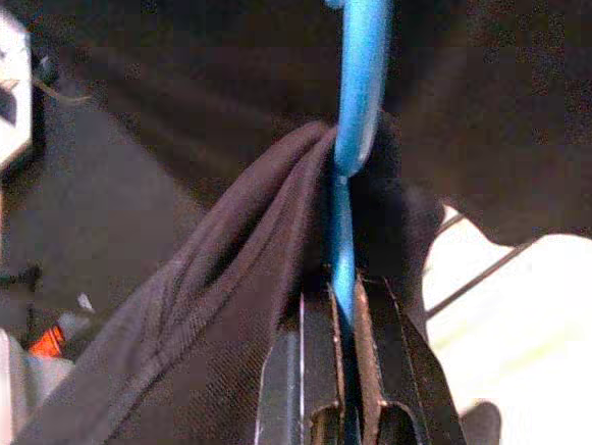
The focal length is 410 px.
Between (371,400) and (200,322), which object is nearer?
(371,400)

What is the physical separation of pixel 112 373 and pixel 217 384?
0.03m

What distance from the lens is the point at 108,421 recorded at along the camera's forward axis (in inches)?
3.91

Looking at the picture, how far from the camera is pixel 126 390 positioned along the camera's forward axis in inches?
3.99

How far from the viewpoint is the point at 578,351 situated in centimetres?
71.2

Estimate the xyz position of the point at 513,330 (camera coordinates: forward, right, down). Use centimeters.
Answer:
(76.7, 40.9, 20.3)

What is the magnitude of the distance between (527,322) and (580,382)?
0.12 metres

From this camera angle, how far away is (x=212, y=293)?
0.11 m

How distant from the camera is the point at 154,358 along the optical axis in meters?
0.10

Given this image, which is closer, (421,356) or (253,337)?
(421,356)

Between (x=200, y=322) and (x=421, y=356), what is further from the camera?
(x=200, y=322)

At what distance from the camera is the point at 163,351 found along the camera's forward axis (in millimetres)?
103

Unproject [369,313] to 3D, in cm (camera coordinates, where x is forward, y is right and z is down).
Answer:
(8.0, 1.4, 1.8)

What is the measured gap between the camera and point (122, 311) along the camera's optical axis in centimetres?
11.8

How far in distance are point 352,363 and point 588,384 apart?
0.81 meters

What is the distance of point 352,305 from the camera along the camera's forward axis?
0.09 m

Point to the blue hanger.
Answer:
(358,105)

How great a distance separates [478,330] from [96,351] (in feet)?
2.66
